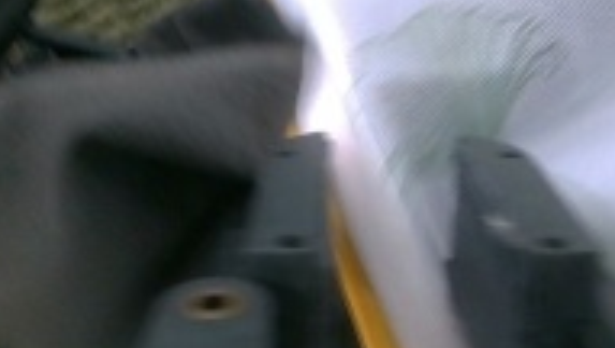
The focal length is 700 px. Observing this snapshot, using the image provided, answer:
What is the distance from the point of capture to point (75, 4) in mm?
314

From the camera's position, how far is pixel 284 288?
0.07 m

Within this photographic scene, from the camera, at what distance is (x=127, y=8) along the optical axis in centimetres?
32.9

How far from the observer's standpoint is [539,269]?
2.85 inches
